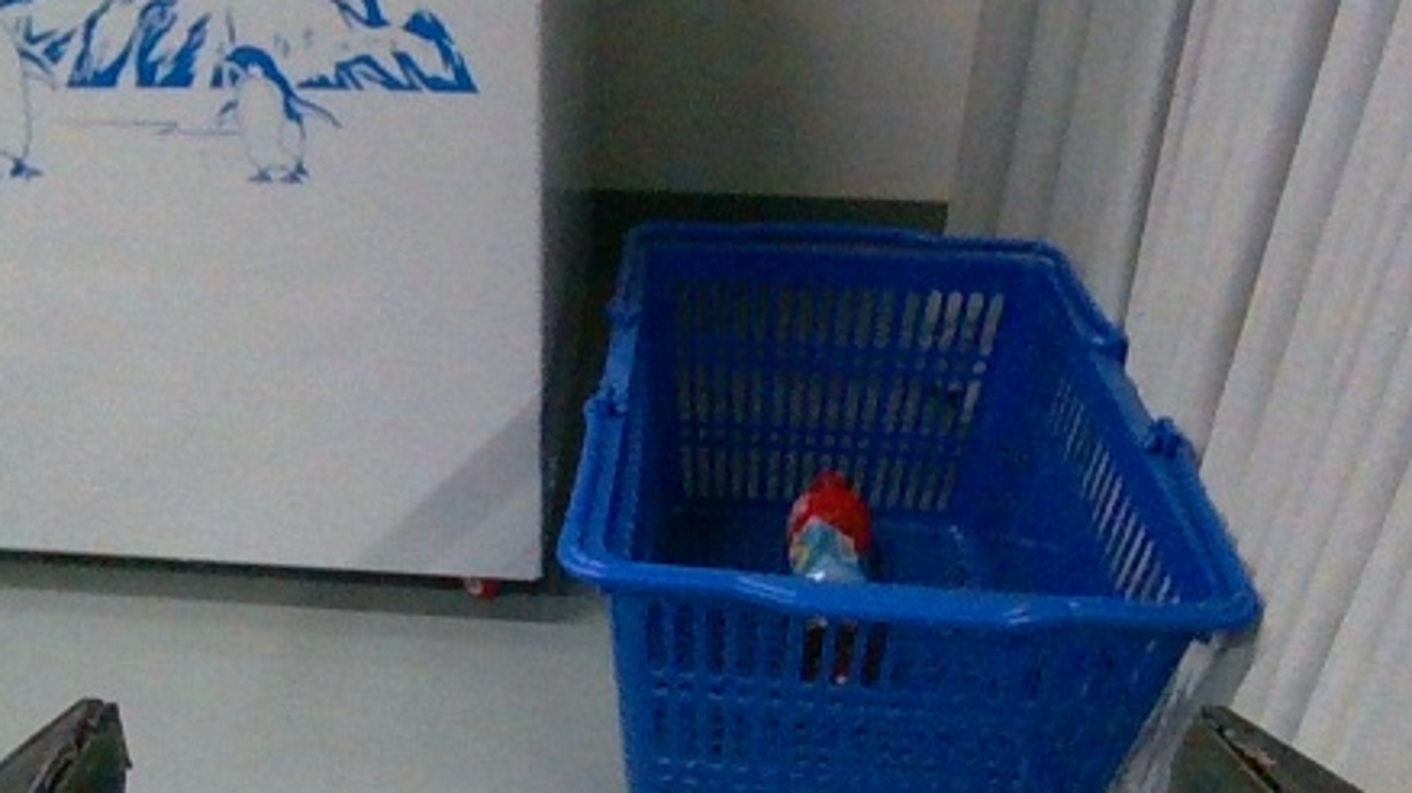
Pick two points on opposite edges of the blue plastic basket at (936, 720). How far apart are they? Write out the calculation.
Physical size ≈ 33.0 cm
Edge pixels: (567, 520), (1254, 587)
Apparent size = √((1254 − 567)² + (587 − 520)²) = 690 px
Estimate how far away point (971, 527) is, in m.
1.019
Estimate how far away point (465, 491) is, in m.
0.884
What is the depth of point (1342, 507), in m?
0.540
